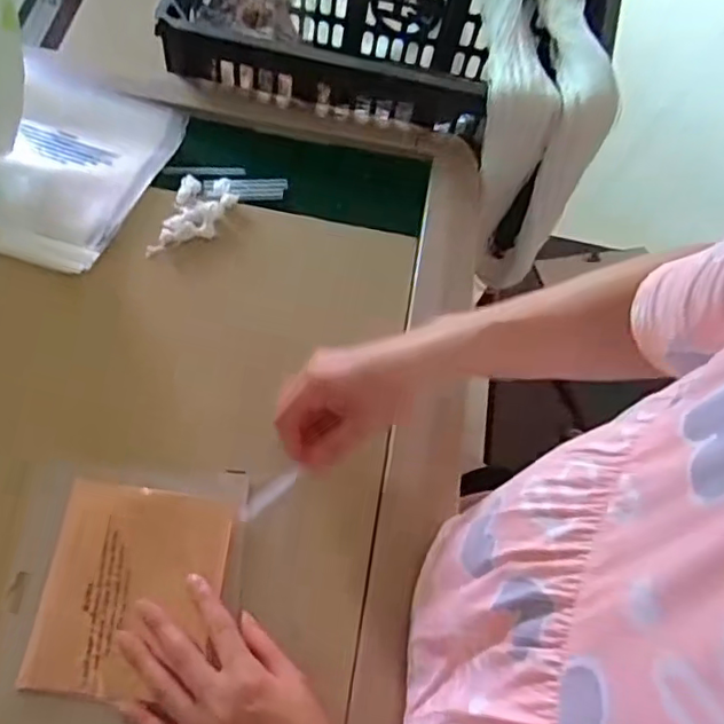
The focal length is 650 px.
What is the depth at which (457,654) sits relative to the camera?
0.366m

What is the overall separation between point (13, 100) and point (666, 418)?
58.3 cm

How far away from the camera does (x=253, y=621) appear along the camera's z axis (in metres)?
0.417

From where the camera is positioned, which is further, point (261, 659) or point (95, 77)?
point (95, 77)

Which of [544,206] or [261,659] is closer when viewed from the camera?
[261,659]

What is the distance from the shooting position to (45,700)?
371mm

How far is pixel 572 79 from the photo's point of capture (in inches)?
26.58

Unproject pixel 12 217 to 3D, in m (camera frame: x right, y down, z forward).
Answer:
(-0.309, -0.125, 0.547)

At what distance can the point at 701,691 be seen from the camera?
8.87 inches

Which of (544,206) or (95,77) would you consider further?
(544,206)

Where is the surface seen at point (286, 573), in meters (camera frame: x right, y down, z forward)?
(-0.055, 0.149, 0.445)

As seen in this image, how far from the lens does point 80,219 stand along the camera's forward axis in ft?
1.849

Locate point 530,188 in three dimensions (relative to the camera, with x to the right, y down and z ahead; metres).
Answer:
(0.170, -0.179, 0.738)

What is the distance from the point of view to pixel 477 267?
0.808 meters

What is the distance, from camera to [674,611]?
24.7 cm

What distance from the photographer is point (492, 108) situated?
669 millimetres

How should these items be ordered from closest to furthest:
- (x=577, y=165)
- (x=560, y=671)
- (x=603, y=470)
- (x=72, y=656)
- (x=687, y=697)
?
(x=687, y=697) → (x=560, y=671) → (x=603, y=470) → (x=72, y=656) → (x=577, y=165)

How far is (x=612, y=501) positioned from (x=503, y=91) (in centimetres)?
47.2

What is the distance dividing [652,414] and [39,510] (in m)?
0.385

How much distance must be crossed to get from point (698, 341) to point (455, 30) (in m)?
0.696

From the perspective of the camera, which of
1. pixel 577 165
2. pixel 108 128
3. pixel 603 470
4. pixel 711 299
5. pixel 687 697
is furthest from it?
pixel 577 165

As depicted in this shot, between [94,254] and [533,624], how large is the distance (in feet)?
1.451

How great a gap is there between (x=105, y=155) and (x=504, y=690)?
21.83 inches
